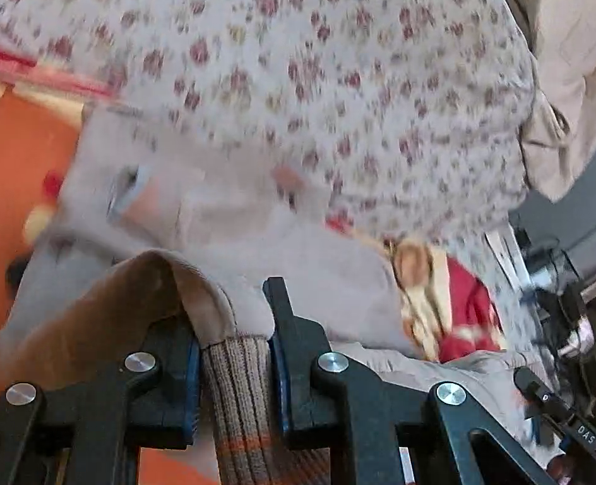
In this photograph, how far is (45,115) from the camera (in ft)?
1.097

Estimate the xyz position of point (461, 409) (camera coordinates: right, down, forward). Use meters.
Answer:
(0.035, 0.035, 0.072)

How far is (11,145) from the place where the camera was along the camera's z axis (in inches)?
11.02

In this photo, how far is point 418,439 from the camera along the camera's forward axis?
0.076 meters

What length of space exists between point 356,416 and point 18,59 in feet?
1.549

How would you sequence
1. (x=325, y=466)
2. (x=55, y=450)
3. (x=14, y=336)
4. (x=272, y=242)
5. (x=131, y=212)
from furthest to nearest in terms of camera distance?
(x=272, y=242) → (x=131, y=212) → (x=14, y=336) → (x=325, y=466) → (x=55, y=450)

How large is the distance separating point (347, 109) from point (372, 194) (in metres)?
0.152

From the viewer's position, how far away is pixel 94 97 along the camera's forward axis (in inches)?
14.91

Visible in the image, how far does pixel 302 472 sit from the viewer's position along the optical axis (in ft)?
0.275

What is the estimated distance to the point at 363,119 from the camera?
0.587 m

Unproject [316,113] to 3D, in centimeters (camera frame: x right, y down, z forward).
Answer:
(3.0, -18.2, 53.7)

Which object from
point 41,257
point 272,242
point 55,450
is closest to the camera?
point 55,450

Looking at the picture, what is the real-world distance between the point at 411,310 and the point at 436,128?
333mm

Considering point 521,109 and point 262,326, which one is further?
point 521,109

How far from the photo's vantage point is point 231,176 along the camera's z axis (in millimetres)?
461

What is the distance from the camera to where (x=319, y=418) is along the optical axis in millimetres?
75

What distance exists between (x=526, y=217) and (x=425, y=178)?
526mm

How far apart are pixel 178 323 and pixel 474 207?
2.789ft

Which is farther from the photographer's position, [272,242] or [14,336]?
[272,242]

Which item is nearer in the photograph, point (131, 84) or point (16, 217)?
point (16, 217)

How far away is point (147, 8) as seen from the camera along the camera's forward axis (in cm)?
37.0

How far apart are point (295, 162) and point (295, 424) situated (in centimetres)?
49.9

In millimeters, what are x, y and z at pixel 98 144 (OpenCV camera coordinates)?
(-188, -91, 325)
